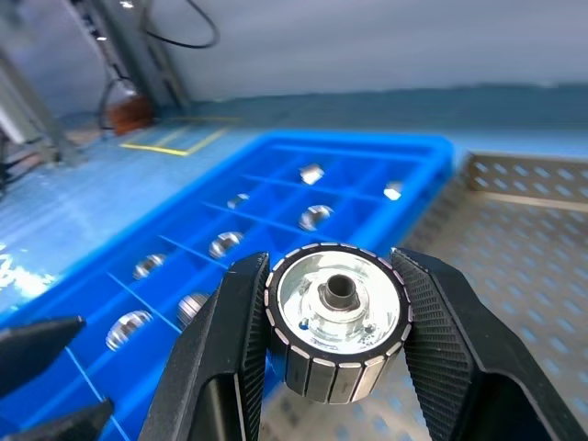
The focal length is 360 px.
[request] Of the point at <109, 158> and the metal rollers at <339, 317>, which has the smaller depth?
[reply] Closer: the metal rollers at <339, 317>
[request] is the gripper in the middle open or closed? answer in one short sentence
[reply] it's closed around a round metal part.
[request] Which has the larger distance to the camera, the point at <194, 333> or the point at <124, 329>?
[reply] The point at <124, 329>, by depth.
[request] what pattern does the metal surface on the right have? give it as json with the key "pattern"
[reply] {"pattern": "rows of small holes"}
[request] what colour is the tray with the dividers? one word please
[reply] blue
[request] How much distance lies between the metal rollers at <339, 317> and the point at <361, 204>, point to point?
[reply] Around 9.6 inches, point to point.
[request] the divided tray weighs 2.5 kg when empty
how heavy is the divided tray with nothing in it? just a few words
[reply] 2.5 kg when empty
